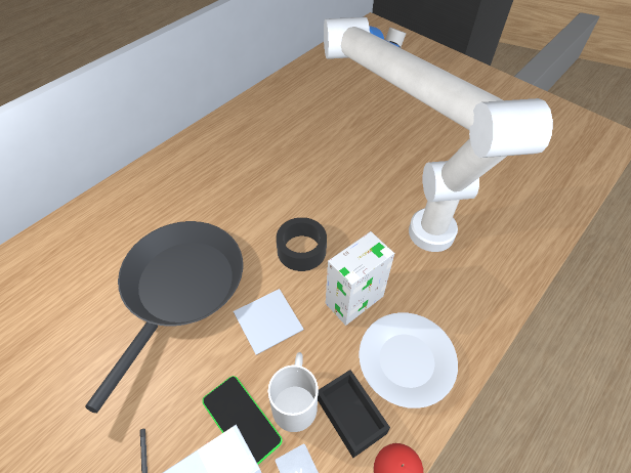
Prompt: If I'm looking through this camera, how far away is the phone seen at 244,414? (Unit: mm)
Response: 799 mm.

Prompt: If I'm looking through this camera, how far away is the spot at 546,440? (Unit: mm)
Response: 1433 mm.

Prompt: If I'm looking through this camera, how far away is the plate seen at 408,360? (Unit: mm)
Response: 861 mm.

